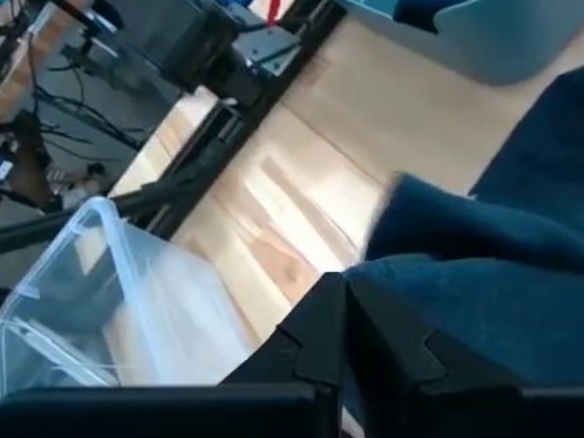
Measure the straight-line distance from the surface at (x=118, y=61) to the surface at (x=434, y=368). (Unit: cm) Digits only.
298
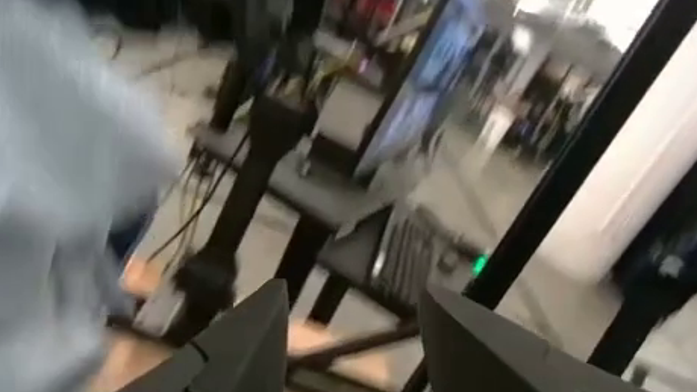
Measure the straight-line distance from the surface at (x=631, y=162) to the surface at (x=208, y=294). (Unit: cm) Digits only.
413
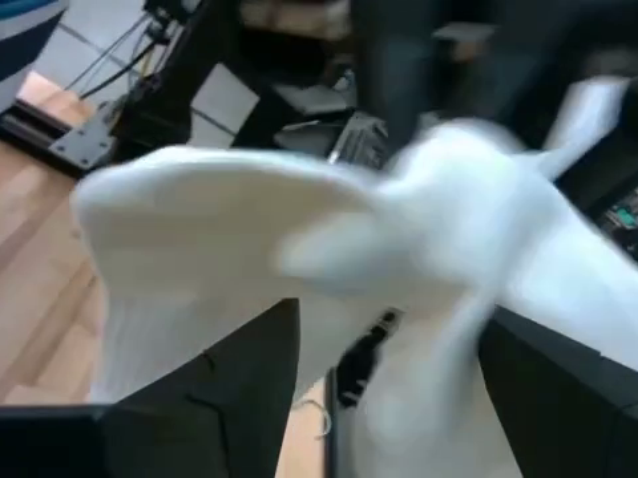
Measure the straight-line distance from the surface at (x=380, y=210) to the surface at (x=136, y=223). (Unit: cm) Digits only.
6
